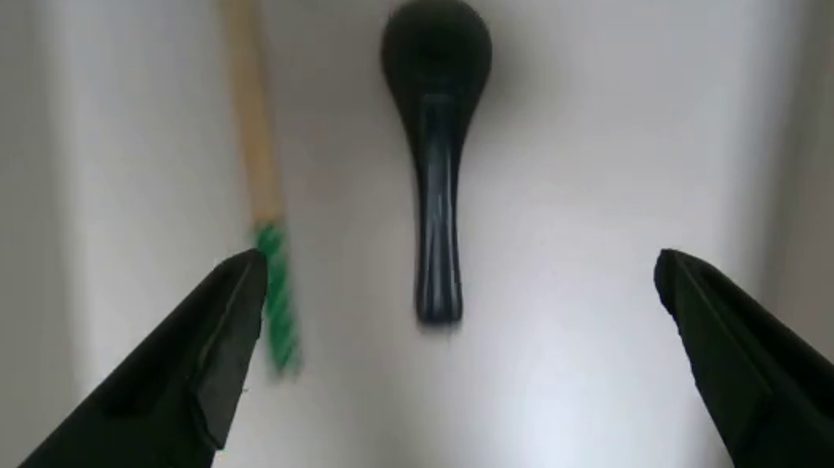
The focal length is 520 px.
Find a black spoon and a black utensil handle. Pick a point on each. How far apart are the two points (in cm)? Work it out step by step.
Black spoon: pixel (437, 45), depth: about 21.8 cm
Black utensil handle: pixel (437, 294), depth: about 24.7 cm
Gap across the image: about 10.7 cm
Depth gap = 24.7 - 21.8 = 2.9 cm
Distance = sqrt(gap across the image^2 + depth gap^2) = sqrt(10.7^2 + 2.9^2) = 11.1 cm
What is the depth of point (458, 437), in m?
0.272
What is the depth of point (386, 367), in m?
0.263
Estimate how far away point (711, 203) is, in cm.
25.4
